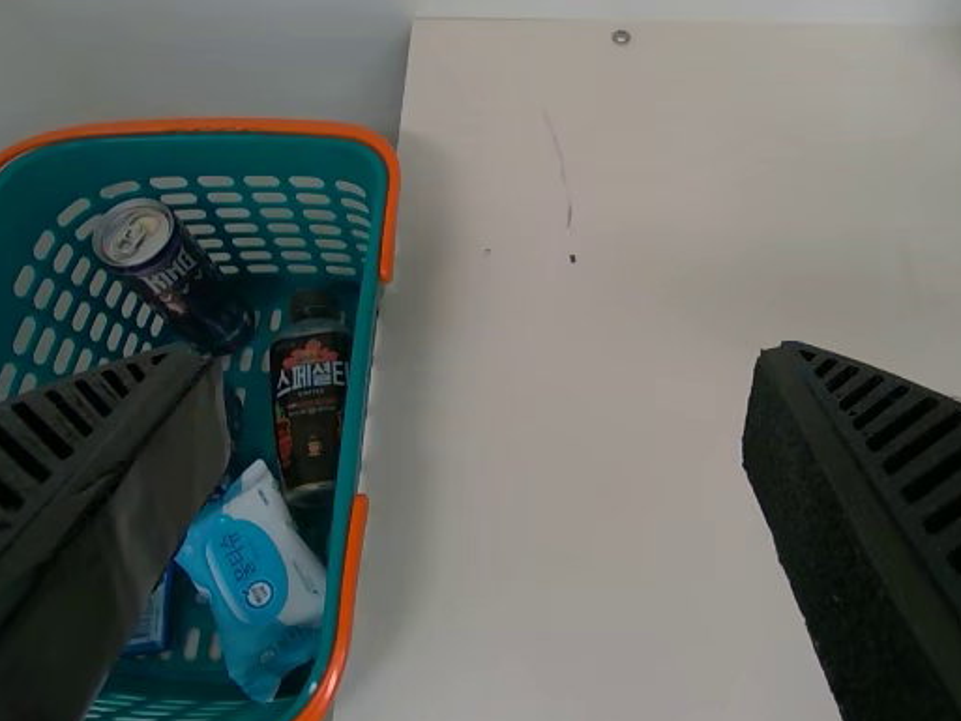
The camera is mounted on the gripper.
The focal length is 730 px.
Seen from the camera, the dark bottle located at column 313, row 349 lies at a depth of 54.2 cm.
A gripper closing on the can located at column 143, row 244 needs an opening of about 5.2 cm.
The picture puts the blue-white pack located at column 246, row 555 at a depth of 49.0 cm.
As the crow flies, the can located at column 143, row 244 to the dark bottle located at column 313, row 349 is 13.5 cm.
